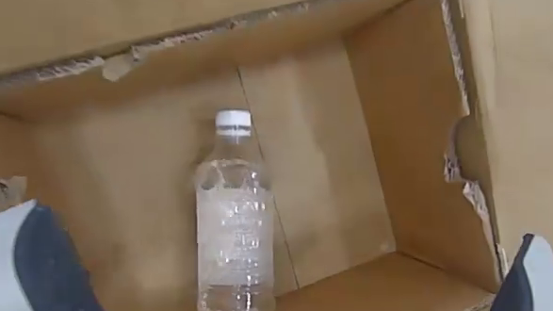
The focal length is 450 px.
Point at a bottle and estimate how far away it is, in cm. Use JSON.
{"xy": [235, 211], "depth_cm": 35.1}
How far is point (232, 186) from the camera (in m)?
0.35
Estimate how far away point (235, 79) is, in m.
0.41
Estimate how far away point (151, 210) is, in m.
0.40
